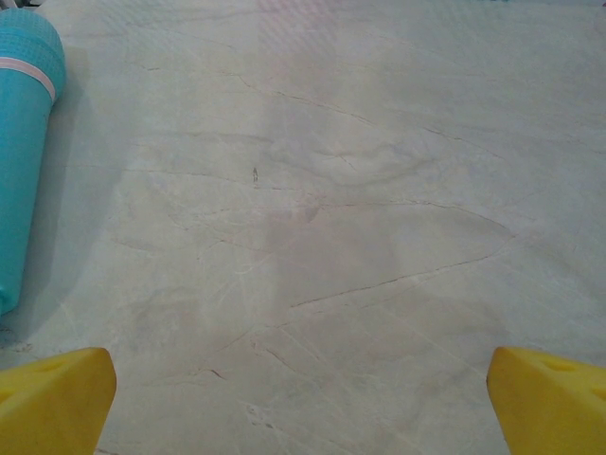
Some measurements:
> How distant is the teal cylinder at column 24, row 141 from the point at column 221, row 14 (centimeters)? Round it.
22
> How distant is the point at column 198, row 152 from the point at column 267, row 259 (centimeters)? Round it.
9
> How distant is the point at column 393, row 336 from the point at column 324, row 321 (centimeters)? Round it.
3
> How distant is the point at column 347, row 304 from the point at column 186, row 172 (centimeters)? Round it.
12
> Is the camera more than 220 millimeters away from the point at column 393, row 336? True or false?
False.
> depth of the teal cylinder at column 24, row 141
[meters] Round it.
0.19
